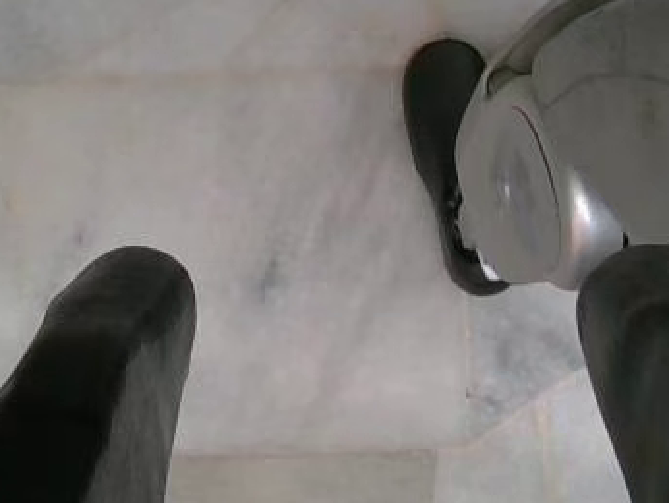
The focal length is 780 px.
[request] Estimate depth: point (45,147). Measure in mm. A rough figure will do. Return JSON.
[reply] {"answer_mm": 585}
[request] Identify whichever of point (515,202) and point (441,240) lies farther from the camera. Return JSON.
[reply] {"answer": "point (441,240)"}
[request] Give me the depth of point (18,192). Measure in mm. A rough figure will do. Return JSON.
[reply] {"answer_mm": 594}
